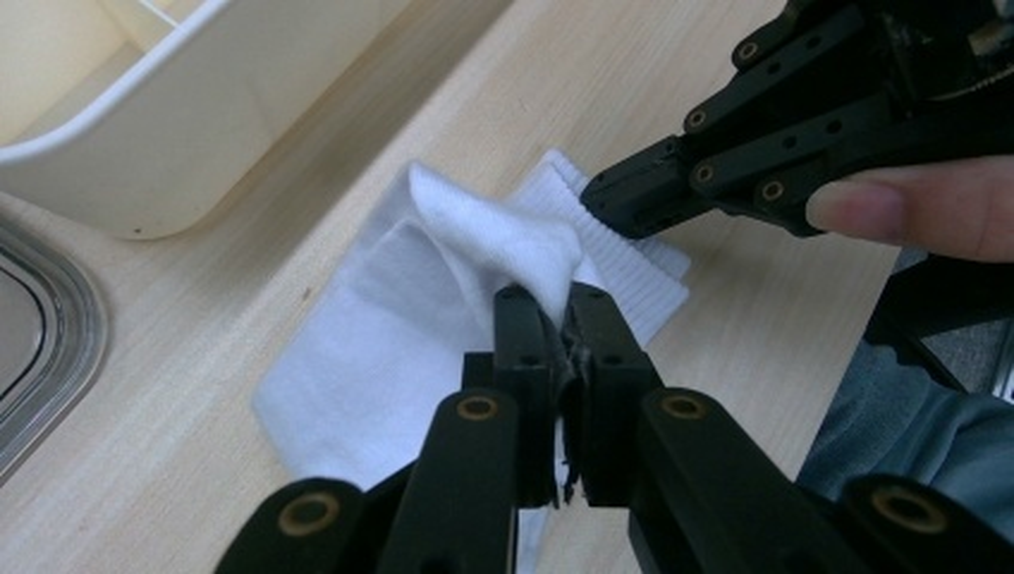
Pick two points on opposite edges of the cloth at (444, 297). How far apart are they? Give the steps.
Real size ~ 12.8 cm
Edges: (254, 397), (593, 220)
Size in pixels = sqrt((593 - 254)**2 + (397 - 220)**2) = 382 px
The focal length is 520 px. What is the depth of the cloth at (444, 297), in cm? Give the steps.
Distance from the camera = focal length * real size / size in pixels = 520 * 12.8 / 382 = 17.4 cm
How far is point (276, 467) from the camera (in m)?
0.165
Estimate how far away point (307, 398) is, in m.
0.168
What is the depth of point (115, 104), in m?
0.102
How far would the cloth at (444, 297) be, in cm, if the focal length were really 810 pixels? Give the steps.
Distance from the camera = focal length * real size / size in pixels = 810 * 12.8 / 382 = 27.1 cm
